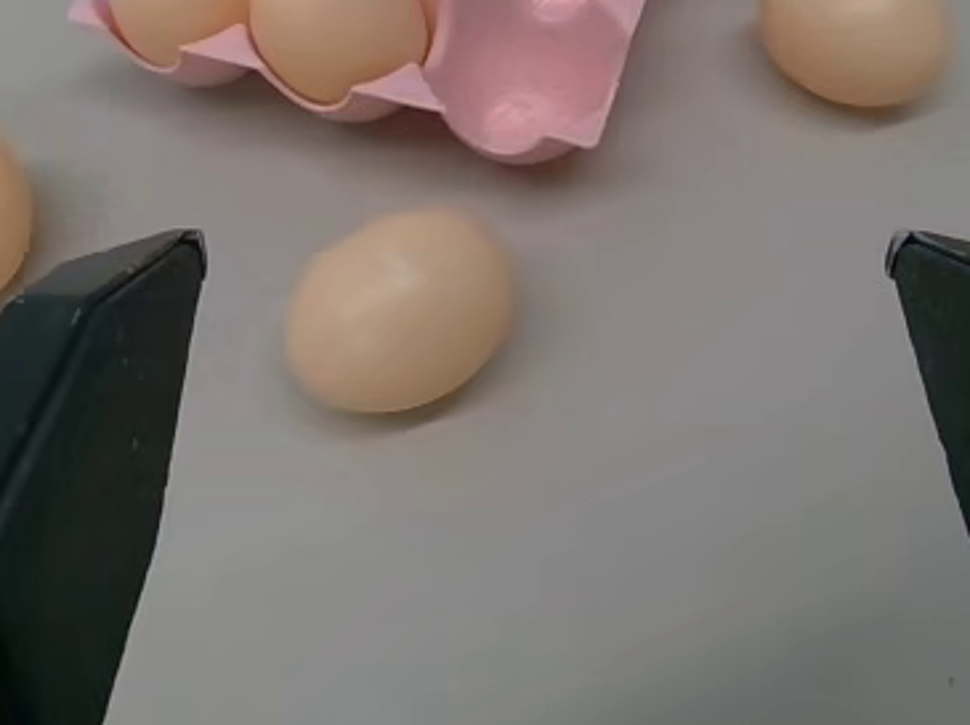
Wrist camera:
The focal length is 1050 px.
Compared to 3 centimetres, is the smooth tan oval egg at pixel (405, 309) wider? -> Yes
